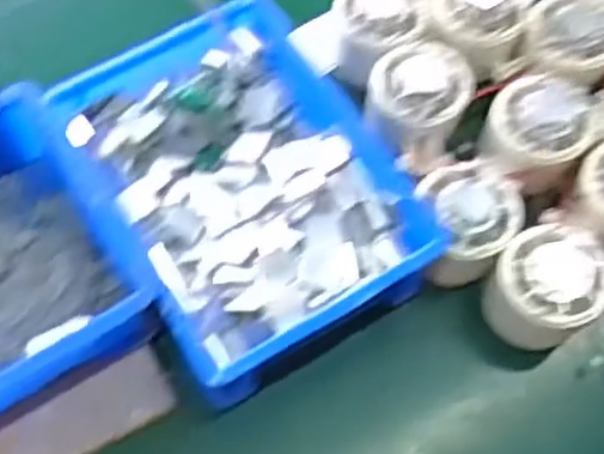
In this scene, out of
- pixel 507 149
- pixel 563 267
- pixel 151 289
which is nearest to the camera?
pixel 151 289

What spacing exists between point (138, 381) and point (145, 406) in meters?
0.01

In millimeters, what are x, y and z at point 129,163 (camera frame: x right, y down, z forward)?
(-101, -37, 471)

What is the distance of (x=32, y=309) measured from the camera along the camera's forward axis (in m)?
0.43

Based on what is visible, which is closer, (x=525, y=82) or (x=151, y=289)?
(x=151, y=289)

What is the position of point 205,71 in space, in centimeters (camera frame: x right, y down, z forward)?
(-5.7, -9.2, 47.6)

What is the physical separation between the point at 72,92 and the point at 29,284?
11.0cm

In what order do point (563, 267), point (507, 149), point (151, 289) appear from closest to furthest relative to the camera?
point (151, 289) < point (563, 267) < point (507, 149)

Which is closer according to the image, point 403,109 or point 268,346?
point 268,346

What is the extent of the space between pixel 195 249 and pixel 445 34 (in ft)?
0.68

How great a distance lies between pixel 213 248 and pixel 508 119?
0.612 ft

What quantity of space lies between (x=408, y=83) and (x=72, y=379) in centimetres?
25.5

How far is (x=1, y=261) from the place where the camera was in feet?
1.38

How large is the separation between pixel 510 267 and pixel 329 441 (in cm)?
16.4

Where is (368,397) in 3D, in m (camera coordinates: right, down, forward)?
(0.042, 0.108, 0.519)

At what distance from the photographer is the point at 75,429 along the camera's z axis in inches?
16.75

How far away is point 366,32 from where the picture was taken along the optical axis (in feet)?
1.63

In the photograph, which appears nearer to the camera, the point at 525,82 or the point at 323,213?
the point at 323,213

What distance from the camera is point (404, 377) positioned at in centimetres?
51.9

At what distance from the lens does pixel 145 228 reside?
17.45 inches

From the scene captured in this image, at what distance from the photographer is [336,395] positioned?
1.698ft

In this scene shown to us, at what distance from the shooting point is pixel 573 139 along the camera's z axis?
47.7 centimetres

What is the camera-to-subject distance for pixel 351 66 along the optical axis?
51.8 centimetres
